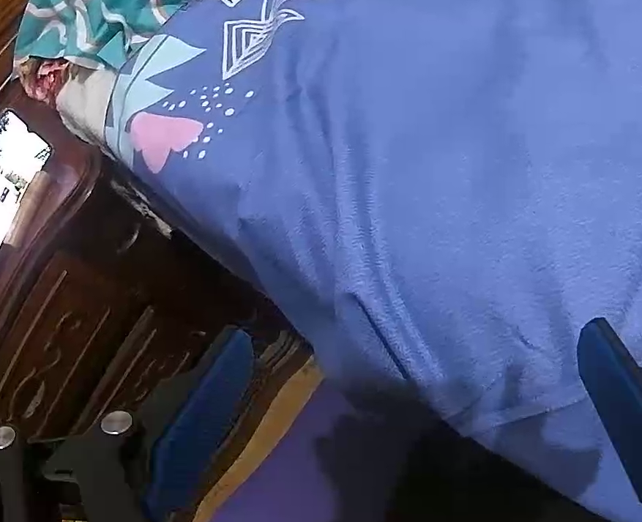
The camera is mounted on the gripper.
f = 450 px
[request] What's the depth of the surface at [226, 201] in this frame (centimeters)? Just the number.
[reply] 26.5
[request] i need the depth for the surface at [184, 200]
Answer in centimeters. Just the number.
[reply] 29.7
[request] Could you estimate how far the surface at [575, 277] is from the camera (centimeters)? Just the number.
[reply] 15.7
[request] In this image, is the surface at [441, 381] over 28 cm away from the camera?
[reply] no
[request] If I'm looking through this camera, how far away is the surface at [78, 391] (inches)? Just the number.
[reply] 17.0
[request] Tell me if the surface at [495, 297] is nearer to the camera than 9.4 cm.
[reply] no
